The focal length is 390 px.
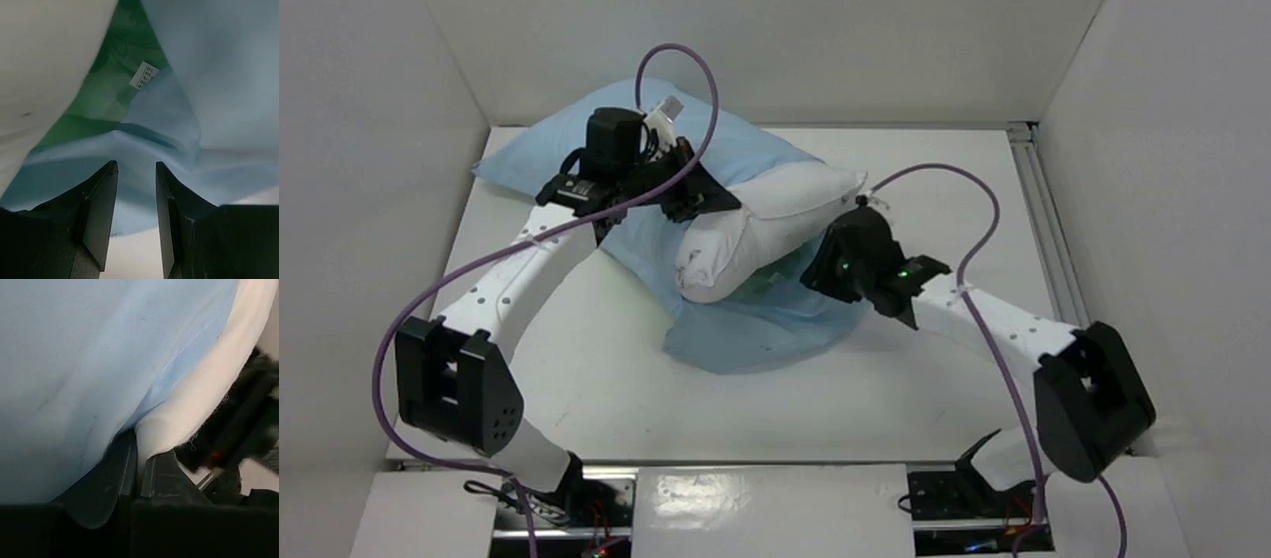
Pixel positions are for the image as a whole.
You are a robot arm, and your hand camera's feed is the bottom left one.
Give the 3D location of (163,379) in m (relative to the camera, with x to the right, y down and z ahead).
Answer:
(0.009, -0.014, 0.139)

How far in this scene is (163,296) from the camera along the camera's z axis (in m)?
0.14

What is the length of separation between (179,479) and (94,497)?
0.076 feet

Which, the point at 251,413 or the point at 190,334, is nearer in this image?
the point at 190,334

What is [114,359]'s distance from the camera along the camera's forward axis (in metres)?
0.14

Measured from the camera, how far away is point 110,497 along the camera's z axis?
0.09 m

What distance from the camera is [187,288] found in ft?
0.48

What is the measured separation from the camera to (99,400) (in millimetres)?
133

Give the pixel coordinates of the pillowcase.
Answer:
[20,306]

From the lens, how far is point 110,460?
0.367ft

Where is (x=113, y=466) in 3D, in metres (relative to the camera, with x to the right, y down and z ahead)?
(-0.007, 0.013, 0.107)

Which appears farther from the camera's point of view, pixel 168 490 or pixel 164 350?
pixel 164 350

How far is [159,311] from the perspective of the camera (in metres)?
0.14

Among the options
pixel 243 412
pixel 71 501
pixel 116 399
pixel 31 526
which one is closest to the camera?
pixel 31 526

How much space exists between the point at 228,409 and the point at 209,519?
0.26 meters

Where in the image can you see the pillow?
[232,335]

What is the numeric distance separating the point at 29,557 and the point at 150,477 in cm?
6.2

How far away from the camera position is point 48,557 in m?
0.04

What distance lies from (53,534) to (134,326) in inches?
4.19
